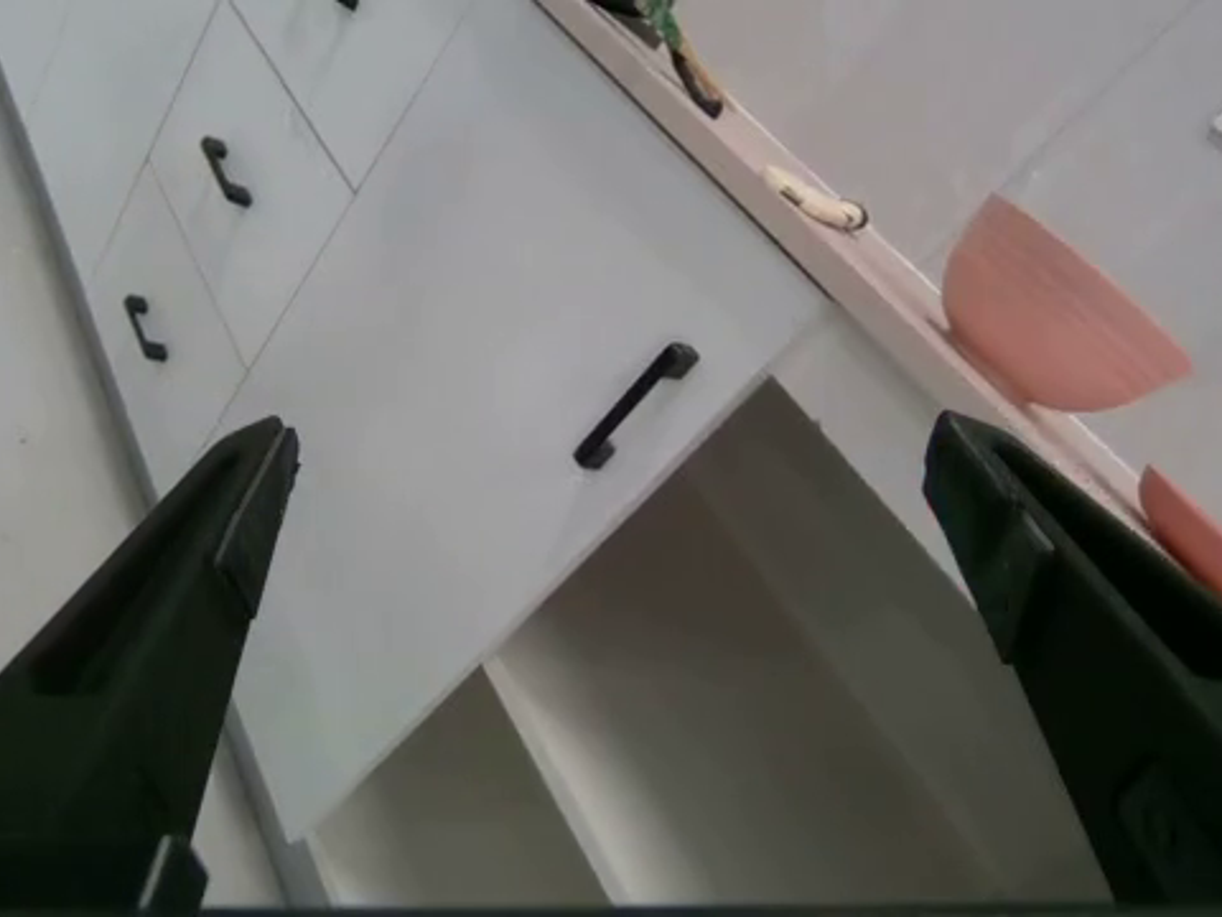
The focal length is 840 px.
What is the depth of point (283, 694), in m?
0.818
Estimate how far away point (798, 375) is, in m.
0.462
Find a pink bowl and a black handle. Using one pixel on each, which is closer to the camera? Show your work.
Pink bowl: pixel (1055, 332), depth ≈ 44.3 cm
Black handle: pixel (670, 368), depth ≈ 49.2 cm
Comparison: 44.3 < 49.2
Closer: pink bowl
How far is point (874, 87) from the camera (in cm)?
106.1
